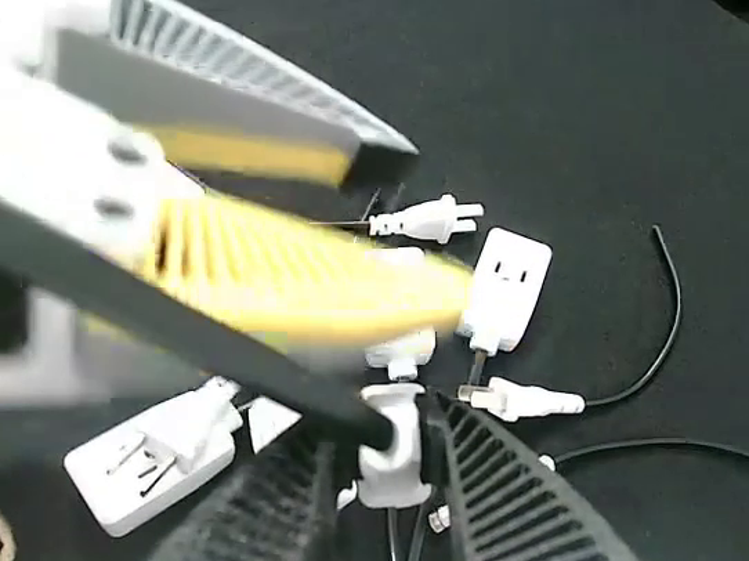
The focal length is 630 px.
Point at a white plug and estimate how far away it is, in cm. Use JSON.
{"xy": [405, 459], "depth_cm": 12.3}
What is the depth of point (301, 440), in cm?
11.4
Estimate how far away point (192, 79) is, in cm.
11.2
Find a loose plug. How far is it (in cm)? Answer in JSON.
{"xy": [427, 219], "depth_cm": 27.7}
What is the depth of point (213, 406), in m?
0.220
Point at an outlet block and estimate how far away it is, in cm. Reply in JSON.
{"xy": [506, 282], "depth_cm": 26.9}
